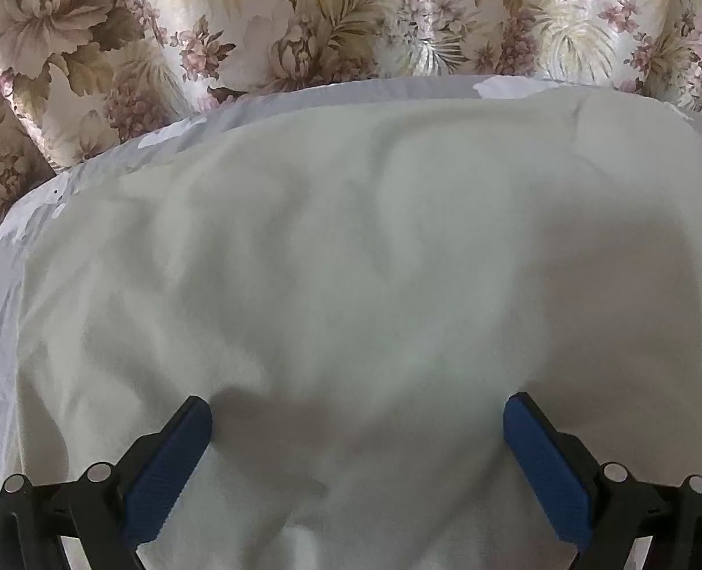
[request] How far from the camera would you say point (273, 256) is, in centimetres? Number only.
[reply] 12.9
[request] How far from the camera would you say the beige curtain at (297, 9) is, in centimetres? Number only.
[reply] 27.7
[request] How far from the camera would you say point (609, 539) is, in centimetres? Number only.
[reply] 4.2
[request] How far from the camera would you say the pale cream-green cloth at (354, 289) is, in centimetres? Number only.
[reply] 12.3
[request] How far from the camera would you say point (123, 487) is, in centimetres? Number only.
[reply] 6.1
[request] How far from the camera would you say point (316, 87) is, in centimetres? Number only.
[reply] 29.0
